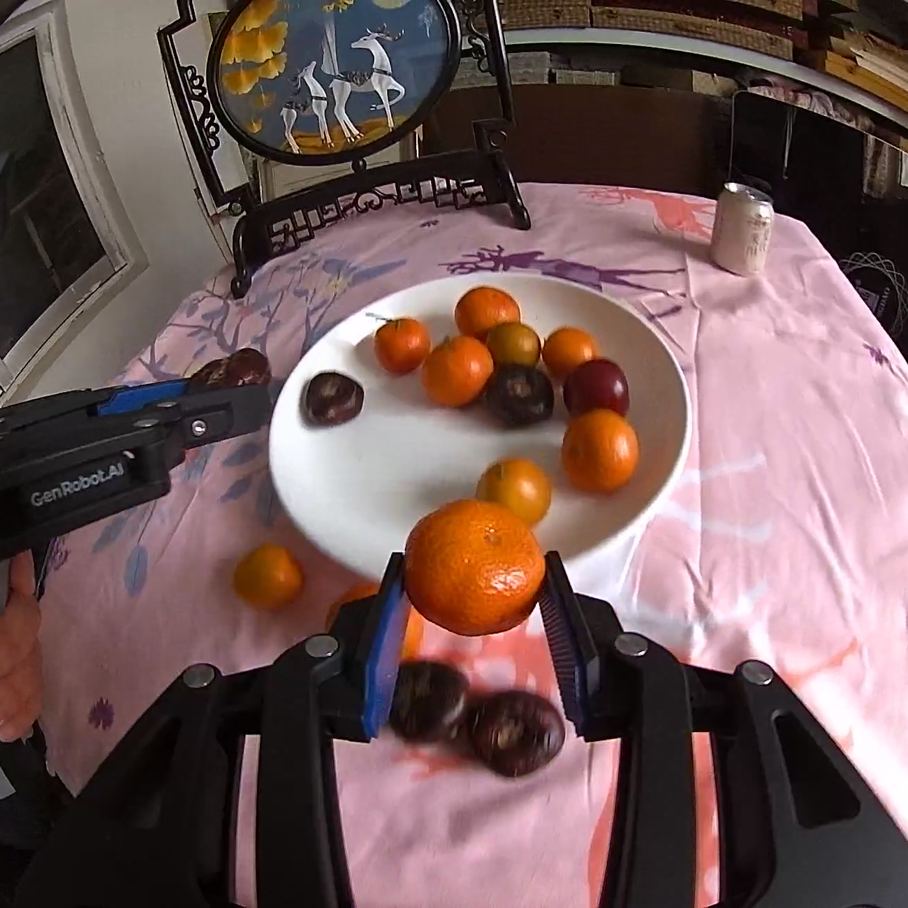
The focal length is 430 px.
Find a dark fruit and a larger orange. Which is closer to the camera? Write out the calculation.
Dark fruit: at (517, 729), depth: about 14.8 cm
Larger orange: at (474, 559), depth: about 10.2 cm
Compare the depths: 10.2 < 14.8
Closer: larger orange
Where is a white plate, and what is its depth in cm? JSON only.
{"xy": [353, 483], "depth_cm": 24.9}
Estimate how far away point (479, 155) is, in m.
0.447
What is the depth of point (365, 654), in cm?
7.3
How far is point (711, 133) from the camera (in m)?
0.714
